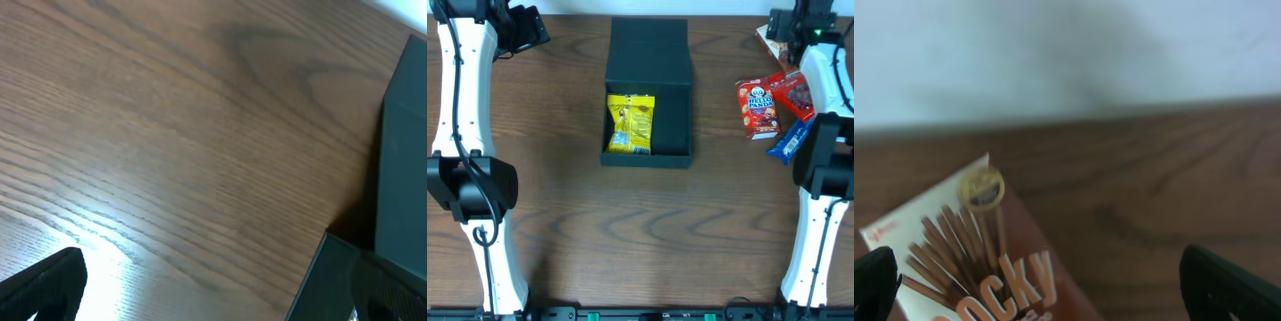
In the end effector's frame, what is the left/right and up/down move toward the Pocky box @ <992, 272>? 2.0 centimeters to the left and 3.5 centimeters down, roughly.
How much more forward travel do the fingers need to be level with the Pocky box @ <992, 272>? That'd be 3.3 centimeters.
